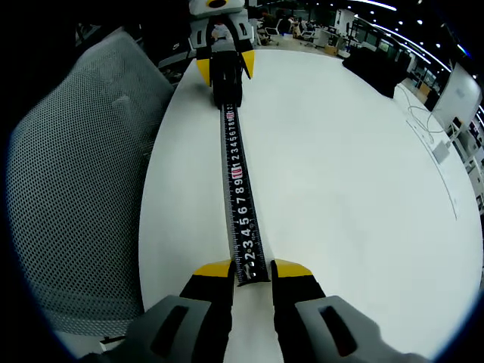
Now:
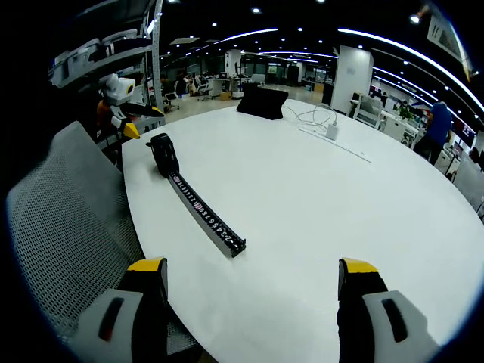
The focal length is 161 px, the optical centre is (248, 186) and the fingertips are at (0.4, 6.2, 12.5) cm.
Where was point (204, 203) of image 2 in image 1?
[246, 170]
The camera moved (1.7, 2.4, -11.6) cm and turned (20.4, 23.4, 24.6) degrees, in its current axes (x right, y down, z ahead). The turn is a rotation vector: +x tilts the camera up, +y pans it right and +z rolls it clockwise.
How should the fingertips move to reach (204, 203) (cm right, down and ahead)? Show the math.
Same point in image 1: (246, 170)
Lens distortion: small
Without the rotation = (246, 170) rotated by (-20.4, -23.4, -24.6) degrees = (182, 247)
Parallax in y = 247 - 203 = 44 px
Pixels from centre = 247 - 186 = 61 px
Depth = (focal length * move down - pixels from centre * move ahead) / parallax = (161 * 2.4 - 61 * (-11.6)) / 44 = (386.4 - (-707.6)) / 44 = 1094 / 44 = 24.9 cm
Right of the camera = (x - centre x) * depth / focal length = (204 - 248) * 24.9 / 161 = -6.8 cm
Down from the camera = (y - centre y) * depth / focal length = (203 - 186) * 24.9 / 161 = 2.6 cm
Offset = (right, down, depth) - fingertips = (-6.8, 2.6, 24.9) - (0.4, 6.2, 12.5) = (-7.2, -3.6, 12.4) cm
Would closing now pinch that exact spot? no
